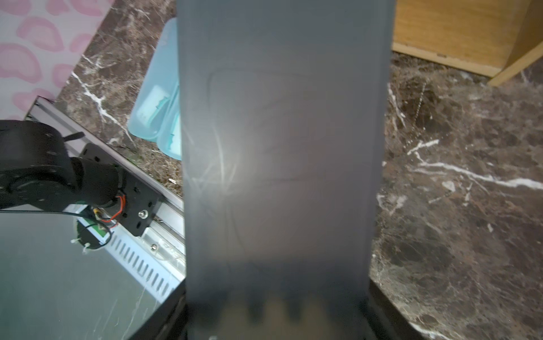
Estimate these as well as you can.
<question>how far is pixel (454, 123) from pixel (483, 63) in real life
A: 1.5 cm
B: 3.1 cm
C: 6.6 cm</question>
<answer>C</answer>
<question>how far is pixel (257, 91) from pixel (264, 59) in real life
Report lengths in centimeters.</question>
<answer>0.9 cm</answer>
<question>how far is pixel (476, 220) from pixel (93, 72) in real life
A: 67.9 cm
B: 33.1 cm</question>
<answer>A</answer>
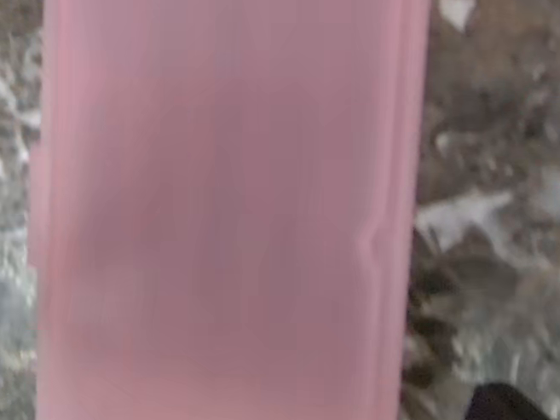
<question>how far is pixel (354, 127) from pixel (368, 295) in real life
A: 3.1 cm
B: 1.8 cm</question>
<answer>A</answer>
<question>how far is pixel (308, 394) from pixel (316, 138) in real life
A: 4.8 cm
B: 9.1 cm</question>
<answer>A</answer>
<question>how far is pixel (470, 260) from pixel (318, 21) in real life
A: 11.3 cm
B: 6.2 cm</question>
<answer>B</answer>
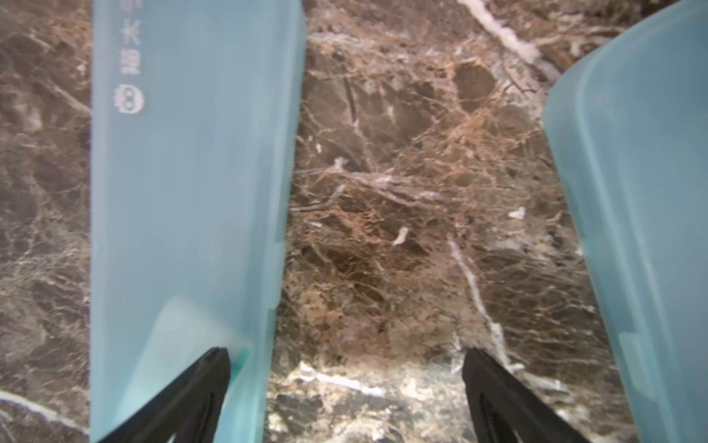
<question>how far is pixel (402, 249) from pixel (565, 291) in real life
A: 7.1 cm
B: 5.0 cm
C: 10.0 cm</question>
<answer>A</answer>
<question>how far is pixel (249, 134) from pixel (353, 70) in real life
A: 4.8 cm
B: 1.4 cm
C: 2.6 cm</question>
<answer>A</answer>
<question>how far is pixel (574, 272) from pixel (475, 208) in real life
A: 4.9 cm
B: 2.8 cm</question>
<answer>A</answer>
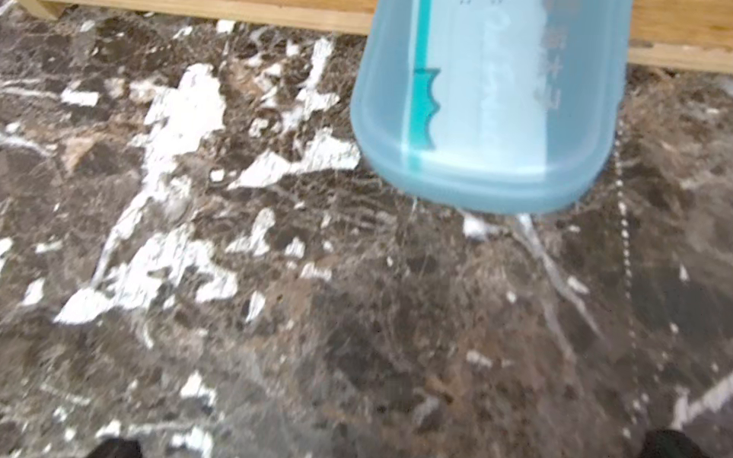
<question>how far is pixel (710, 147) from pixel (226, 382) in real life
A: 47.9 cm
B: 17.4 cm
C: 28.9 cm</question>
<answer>B</answer>
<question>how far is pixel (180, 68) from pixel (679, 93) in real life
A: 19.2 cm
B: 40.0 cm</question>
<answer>A</answer>
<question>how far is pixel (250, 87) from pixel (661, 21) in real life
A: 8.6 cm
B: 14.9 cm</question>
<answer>B</answer>
